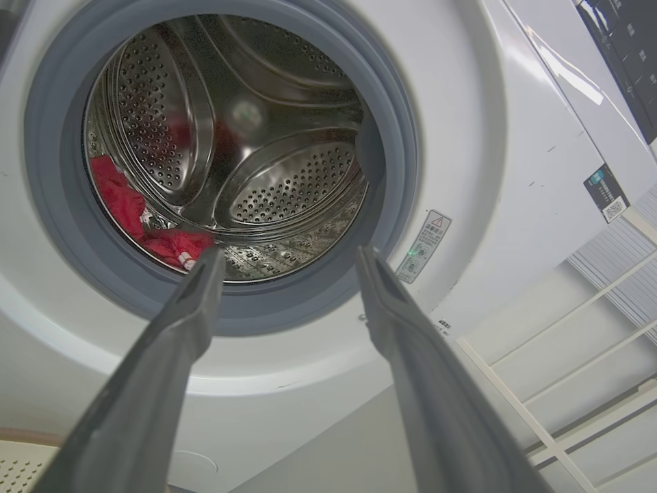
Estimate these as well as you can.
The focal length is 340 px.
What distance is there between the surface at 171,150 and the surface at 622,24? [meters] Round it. It comes to 0.66m.
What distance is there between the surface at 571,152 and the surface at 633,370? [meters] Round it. It comes to 2.49m.
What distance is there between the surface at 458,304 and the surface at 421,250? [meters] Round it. It comes to 0.08m.
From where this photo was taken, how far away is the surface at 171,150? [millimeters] 638mm from the camera.
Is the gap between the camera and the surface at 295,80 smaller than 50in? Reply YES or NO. YES.
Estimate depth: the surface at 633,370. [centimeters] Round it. I'd estimate 207cm.
